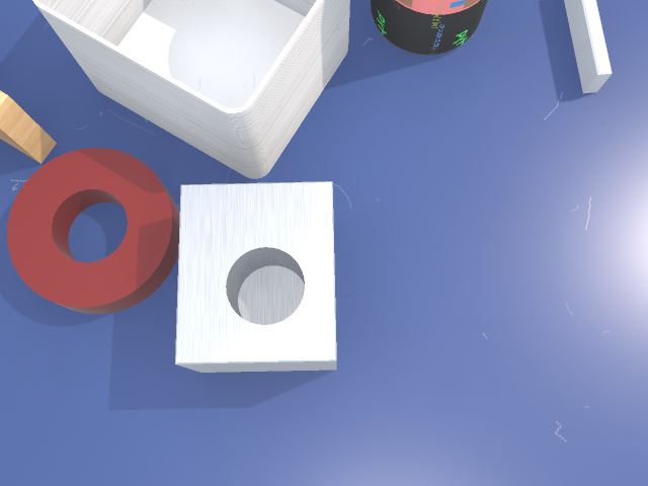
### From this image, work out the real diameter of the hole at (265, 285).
approximately 2.9 cm

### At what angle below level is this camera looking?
approximately 76 deg

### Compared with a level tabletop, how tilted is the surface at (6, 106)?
approximately 89 deg

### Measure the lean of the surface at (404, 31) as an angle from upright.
approximately 0 deg

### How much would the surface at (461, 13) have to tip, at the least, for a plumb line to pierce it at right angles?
approximately 90 deg

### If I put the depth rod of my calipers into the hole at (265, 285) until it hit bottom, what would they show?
approximately 3.3 cm

